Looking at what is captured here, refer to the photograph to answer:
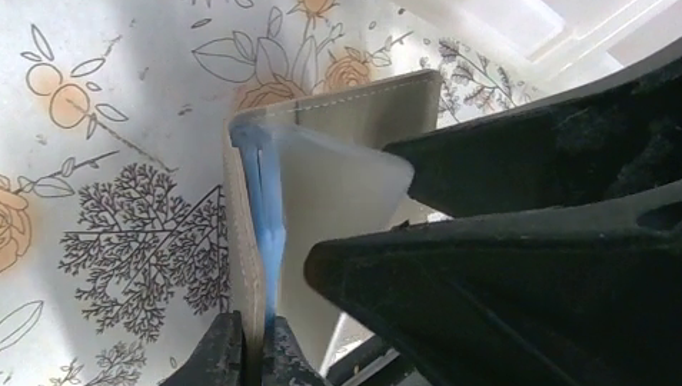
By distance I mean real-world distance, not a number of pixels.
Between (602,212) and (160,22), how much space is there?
13.6 centimetres

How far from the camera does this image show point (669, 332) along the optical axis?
0.397 ft

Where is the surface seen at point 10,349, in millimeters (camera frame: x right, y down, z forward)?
(-96, 45, 165)

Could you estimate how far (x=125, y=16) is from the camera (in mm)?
180

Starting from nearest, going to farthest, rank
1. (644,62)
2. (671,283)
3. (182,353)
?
(671,283) → (644,62) → (182,353)

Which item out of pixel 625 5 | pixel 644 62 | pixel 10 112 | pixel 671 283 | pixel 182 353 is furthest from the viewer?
pixel 625 5

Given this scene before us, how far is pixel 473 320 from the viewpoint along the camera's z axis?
0.140 m

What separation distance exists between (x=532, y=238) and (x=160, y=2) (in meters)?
0.130

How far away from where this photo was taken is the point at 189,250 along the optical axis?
8.14 inches

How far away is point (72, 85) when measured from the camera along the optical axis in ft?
0.560

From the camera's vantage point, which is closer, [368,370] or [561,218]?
[561,218]

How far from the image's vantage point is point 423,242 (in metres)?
0.137

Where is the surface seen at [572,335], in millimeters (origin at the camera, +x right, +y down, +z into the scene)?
(47, 29, 130)

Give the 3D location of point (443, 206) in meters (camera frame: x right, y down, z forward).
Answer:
(0.033, 0.005, 0.210)

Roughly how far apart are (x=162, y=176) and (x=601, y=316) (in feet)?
0.436

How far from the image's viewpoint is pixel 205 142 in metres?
0.206

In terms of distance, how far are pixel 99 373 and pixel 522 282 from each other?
0.135m

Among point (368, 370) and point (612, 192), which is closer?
point (612, 192)

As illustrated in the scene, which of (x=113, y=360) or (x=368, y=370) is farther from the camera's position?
(x=368, y=370)

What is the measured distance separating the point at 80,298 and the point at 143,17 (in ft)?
0.287

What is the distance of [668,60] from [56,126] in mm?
167

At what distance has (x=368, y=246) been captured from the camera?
5.66 inches

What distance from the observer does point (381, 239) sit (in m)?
0.144
